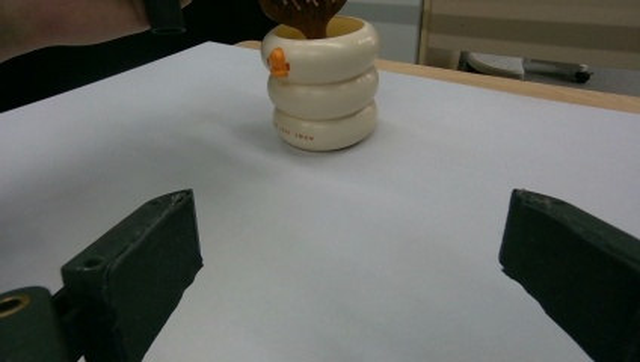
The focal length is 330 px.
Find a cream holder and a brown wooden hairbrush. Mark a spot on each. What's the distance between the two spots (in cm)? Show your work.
Cream holder: at (323, 79), depth ≈ 26.1 cm
Brown wooden hairbrush: at (302, 20), depth ≈ 27.2 cm
Difference across the image ≈ 5.6 cm
Depth difference = 27.2 - 26.1 = 1.1 cm
Straight-line distance = √(difference across the image² + depth difference²) = √(5.6² + 1.1²) = 5.7 cm
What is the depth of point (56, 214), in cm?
26.4
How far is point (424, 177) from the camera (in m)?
0.267
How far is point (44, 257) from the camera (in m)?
0.229
